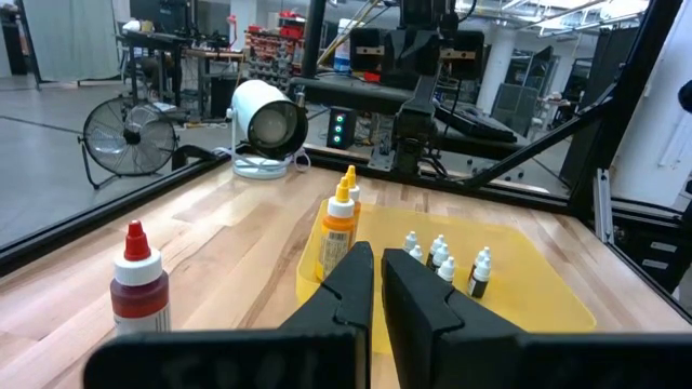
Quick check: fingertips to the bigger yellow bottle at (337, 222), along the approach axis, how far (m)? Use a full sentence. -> Along the gripper's pointing direction, the bigger yellow bottle at (337, 222) lies ahead of the fingertips by 0.235 meters.
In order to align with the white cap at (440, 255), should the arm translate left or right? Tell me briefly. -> The white cap at (440, 255) lies to the gripper's right.
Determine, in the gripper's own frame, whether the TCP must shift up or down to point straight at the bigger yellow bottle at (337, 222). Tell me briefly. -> The gripper should go down.
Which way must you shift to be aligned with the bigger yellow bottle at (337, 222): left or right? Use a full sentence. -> Horizontally, the bigger yellow bottle at (337, 222) is offset from the gripper to the left.
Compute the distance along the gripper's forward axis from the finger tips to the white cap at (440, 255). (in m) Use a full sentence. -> Looking down the gripper's axis, the fingertips are behind the white cap at (440, 255) by 0.260 meters.
